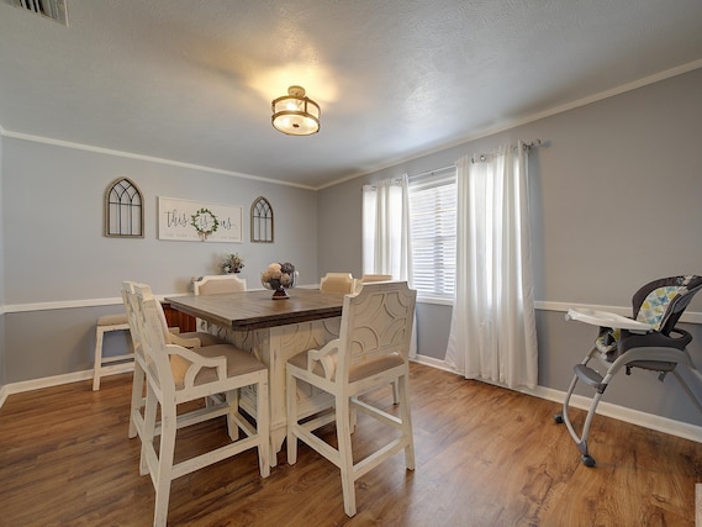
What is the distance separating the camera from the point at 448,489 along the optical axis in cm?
161

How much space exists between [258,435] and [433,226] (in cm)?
270

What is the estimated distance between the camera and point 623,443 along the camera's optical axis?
6.56 feet

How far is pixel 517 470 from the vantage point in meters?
1.75

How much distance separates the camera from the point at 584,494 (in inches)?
62.0

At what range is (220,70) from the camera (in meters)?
2.02

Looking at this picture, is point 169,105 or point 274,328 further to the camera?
point 169,105

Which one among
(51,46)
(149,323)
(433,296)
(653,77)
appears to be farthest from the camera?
(433,296)

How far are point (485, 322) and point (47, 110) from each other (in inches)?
161

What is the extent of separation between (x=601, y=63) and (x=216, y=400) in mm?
3563

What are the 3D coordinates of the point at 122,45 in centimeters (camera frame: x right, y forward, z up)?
(-129, 177, 123)

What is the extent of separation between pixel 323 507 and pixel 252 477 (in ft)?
1.50

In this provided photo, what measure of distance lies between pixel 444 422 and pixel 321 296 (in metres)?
1.28

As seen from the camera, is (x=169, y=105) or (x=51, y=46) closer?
(x=51, y=46)

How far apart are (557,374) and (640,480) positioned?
0.97 meters

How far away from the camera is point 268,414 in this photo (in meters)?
1.74

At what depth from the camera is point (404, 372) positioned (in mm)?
1749

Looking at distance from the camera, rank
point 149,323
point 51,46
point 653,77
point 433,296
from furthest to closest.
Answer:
point 433,296 → point 653,77 → point 51,46 → point 149,323

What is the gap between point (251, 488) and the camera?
161 cm

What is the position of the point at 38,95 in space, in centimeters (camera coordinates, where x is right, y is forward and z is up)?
(-226, 226, 121)

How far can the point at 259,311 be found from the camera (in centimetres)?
167

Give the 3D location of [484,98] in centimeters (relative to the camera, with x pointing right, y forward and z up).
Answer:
(101, 240, 126)

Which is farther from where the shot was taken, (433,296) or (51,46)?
(433,296)
